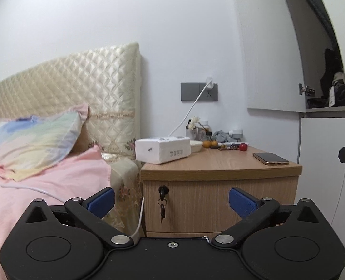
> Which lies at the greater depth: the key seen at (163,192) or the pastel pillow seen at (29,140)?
The pastel pillow
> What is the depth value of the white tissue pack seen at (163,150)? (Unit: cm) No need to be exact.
43 cm
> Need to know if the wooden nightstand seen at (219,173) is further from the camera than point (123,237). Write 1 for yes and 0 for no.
1
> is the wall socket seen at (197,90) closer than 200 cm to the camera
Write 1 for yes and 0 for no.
1
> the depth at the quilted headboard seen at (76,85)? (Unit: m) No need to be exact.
0.69 m
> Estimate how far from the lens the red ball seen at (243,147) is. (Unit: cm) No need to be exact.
61 cm
